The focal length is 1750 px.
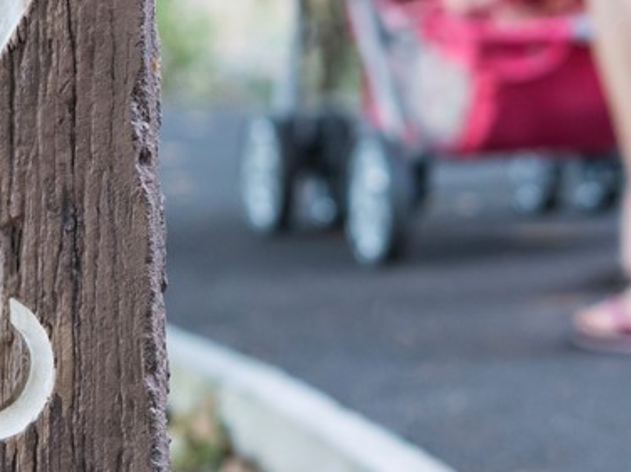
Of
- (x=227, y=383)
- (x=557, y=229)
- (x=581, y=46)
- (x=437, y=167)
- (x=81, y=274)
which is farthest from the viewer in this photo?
(x=437, y=167)

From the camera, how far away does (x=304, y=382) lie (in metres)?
3.16

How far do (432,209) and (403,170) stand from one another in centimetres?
141

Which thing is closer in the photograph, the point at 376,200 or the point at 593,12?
the point at 593,12

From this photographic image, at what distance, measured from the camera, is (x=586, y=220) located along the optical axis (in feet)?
17.6

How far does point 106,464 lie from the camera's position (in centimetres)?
136

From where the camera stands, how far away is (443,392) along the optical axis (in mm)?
3067

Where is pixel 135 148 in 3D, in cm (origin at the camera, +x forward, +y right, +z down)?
(134, -14, -7)

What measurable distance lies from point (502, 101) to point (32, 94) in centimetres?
284

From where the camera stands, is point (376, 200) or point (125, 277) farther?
point (376, 200)

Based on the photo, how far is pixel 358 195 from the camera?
451 cm

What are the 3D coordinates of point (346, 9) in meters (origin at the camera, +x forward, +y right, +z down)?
(4.87, 0.09, -0.63)

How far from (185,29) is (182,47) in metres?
0.16

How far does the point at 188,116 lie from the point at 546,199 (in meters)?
4.37

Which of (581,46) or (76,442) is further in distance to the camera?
(581,46)

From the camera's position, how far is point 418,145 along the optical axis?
4444mm

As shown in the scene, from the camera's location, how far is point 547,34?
4.06m

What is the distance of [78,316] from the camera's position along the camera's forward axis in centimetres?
135

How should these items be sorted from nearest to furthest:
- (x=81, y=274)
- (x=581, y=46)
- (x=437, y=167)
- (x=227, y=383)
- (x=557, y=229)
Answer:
(x=81, y=274) < (x=227, y=383) < (x=581, y=46) < (x=557, y=229) < (x=437, y=167)

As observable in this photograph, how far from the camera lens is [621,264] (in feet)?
14.5

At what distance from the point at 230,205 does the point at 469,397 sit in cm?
295

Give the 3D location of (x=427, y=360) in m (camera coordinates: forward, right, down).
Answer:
(3.33, 0.21, 0.23)

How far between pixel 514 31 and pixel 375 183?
0.56 metres
